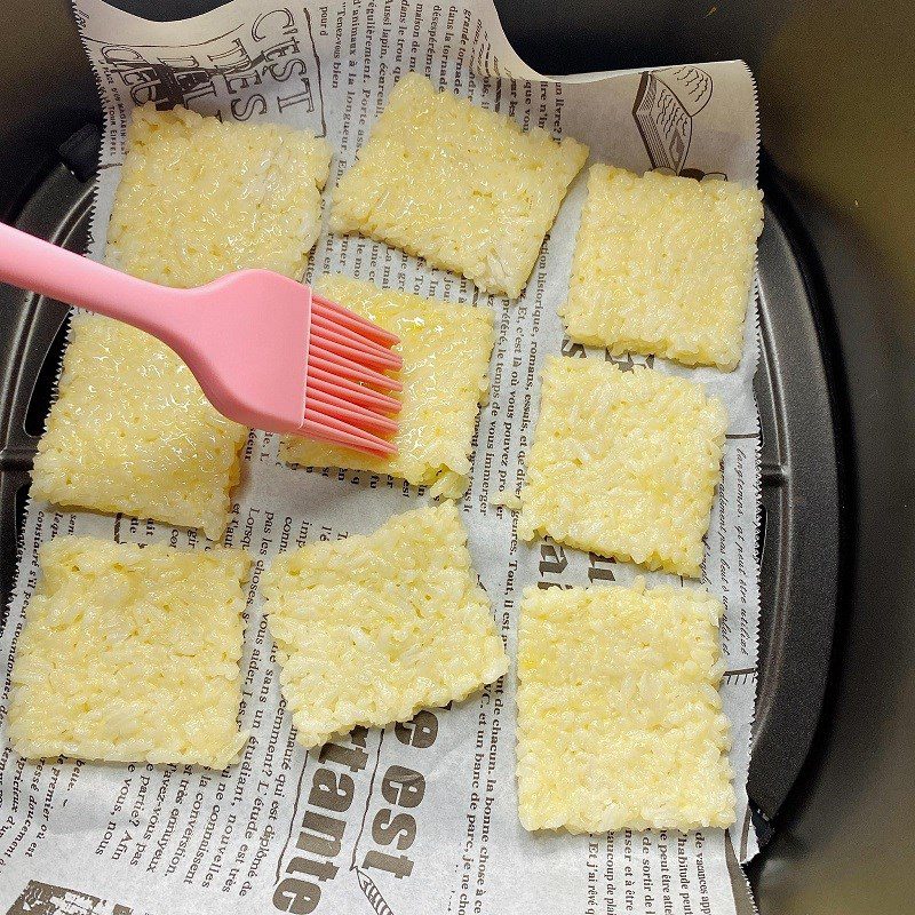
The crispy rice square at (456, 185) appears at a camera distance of 334 mm.
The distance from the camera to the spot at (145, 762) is 314 mm.
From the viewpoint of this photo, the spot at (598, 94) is 335 mm away.
